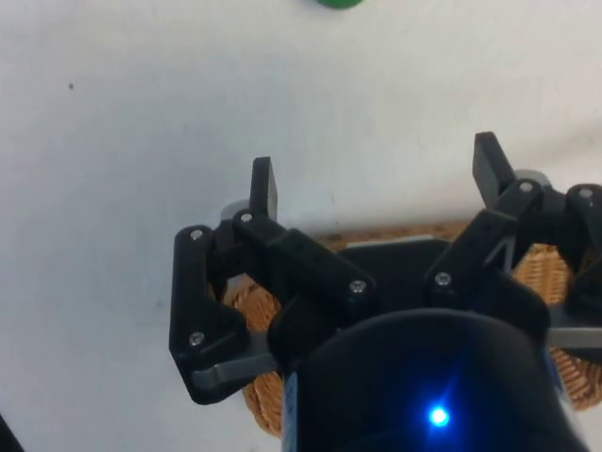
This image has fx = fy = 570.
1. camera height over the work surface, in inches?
13.8 inches
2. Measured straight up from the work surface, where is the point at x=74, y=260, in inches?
0.0 inches
